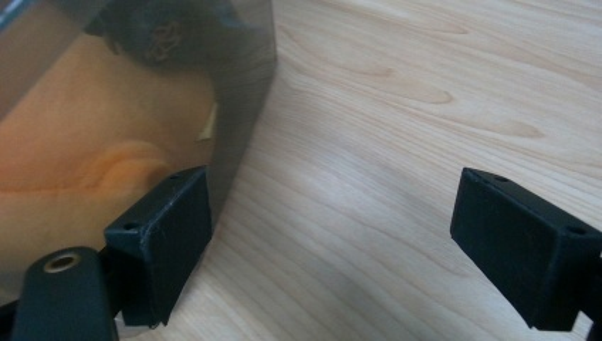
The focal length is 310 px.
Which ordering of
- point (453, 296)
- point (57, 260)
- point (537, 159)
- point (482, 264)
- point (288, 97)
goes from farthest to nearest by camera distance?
point (288, 97), point (537, 159), point (453, 296), point (482, 264), point (57, 260)

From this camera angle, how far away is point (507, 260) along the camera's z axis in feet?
0.253

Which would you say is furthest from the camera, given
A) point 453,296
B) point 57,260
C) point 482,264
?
point 453,296

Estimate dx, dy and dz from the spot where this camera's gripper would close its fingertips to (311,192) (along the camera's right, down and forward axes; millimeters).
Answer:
(-3, 6, 55)

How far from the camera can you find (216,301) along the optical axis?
145 mm

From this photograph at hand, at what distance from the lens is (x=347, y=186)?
0.167m

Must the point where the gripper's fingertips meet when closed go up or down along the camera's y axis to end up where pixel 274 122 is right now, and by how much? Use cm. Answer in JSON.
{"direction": "up", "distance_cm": 3.6}

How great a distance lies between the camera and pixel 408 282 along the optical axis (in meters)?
0.139

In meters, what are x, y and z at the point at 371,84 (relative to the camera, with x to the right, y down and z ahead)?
(0.046, -0.056, 0.202)

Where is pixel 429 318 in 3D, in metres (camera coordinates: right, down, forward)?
(0.055, 0.064, 0.131)

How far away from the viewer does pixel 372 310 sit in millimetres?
135

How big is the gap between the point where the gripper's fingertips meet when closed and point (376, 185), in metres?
0.062

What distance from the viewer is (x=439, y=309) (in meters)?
0.133

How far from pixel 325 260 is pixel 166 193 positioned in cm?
9.2

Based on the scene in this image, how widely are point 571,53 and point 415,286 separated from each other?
7.28 inches

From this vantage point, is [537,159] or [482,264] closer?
[482,264]

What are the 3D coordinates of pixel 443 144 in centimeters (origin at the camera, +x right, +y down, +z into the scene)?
(8.1, -1.5, 17.3)

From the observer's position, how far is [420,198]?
0.159 metres

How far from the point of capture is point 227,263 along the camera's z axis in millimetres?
153

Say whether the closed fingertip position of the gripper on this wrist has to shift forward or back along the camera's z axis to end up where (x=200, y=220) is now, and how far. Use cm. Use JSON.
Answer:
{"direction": "back", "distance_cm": 2.1}

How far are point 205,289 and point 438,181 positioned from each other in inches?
5.12

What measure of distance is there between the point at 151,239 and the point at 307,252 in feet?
0.319

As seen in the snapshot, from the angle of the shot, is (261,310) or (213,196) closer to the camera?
(261,310)

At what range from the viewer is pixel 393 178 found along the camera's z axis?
166 millimetres

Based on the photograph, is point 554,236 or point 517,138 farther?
point 517,138

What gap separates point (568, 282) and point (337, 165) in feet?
0.389

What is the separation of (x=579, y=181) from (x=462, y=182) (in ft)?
0.355
